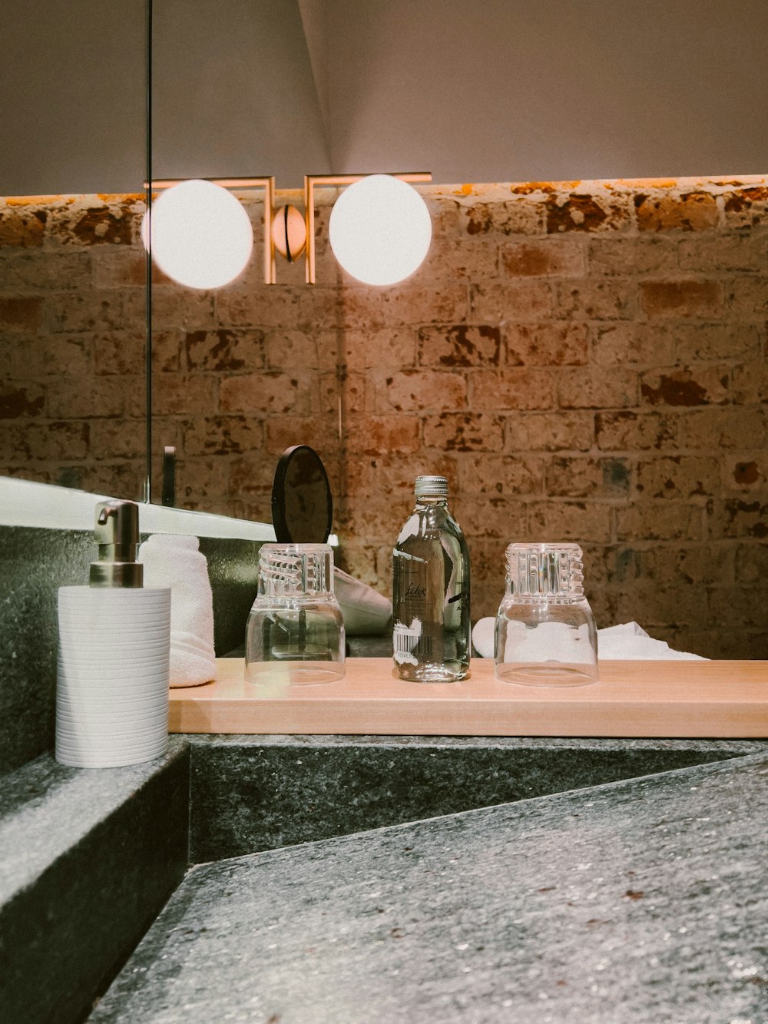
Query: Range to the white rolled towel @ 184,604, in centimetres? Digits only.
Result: 75.7
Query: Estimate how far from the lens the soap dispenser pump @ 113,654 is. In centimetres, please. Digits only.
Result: 56.3
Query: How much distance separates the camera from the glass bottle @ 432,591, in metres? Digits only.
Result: 0.783
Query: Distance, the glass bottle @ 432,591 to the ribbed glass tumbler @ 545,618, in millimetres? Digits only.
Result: 107
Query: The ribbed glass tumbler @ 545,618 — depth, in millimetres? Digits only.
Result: 725
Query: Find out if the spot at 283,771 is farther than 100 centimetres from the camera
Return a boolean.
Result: False
